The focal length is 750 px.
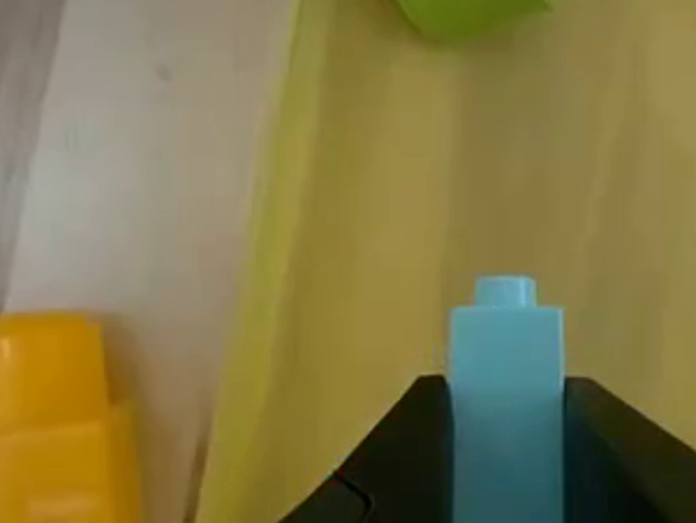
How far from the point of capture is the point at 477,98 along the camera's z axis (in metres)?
0.178

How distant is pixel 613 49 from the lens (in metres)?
0.183

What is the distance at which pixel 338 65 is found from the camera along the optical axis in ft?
0.570

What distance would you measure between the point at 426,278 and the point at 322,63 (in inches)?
2.14

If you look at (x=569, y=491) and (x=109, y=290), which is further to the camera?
(x=109, y=290)

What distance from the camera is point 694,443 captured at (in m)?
0.180

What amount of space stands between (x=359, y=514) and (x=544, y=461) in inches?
1.50

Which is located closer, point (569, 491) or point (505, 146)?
point (569, 491)

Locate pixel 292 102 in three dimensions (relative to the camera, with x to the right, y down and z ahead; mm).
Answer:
(-12, -35, 172)

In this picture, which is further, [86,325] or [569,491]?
[86,325]

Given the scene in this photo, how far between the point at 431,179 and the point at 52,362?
0.088 metres

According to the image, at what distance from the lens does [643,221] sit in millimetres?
181

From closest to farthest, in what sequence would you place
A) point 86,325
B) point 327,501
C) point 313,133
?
point 327,501
point 86,325
point 313,133

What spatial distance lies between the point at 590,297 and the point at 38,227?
0.125 meters

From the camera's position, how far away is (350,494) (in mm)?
70

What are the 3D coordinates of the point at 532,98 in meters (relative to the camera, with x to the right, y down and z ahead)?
(0.045, -0.040, 0.179)

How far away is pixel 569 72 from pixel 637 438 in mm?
124

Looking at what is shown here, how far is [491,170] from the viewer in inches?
6.97

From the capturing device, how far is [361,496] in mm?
69

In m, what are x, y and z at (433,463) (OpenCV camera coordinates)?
(0.009, 0.021, 0.075)

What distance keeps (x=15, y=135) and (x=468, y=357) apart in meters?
0.114

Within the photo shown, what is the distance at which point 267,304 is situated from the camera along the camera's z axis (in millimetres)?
168

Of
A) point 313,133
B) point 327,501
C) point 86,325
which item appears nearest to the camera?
point 327,501
